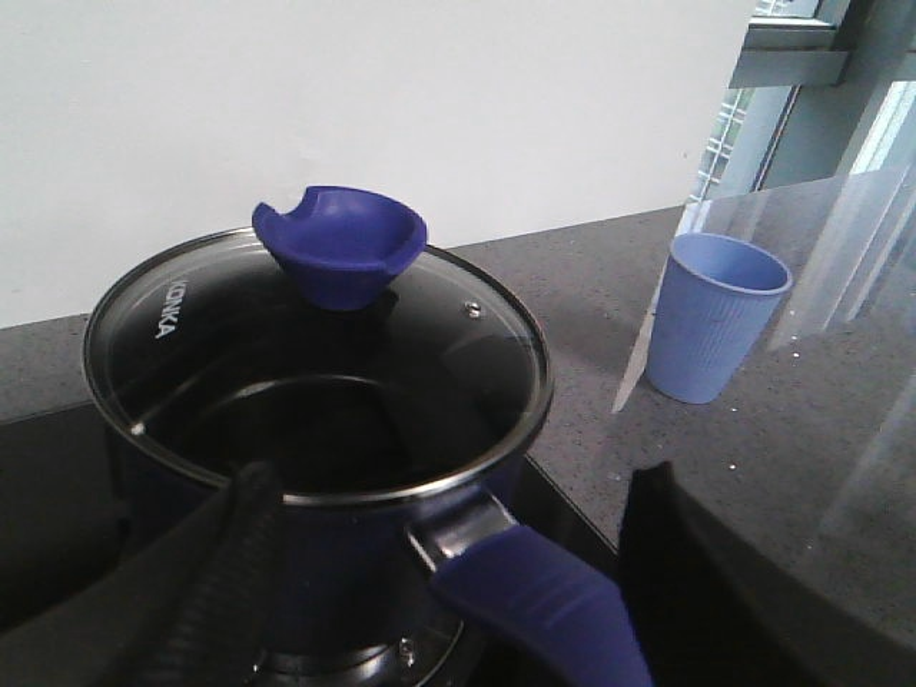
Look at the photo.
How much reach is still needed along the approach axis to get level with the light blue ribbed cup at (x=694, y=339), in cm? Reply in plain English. Moving straight along its axis, the tool tip reaches the level of the light blue ribbed cup at (x=694, y=339) after 34.4cm.
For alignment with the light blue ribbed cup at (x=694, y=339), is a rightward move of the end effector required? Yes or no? Yes
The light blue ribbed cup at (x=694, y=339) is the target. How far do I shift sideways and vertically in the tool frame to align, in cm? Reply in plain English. The in-plane displacement from the gripper axis to the light blue ribbed cup at (x=694, y=339) amounts to 16.5cm right and 11.2cm down.
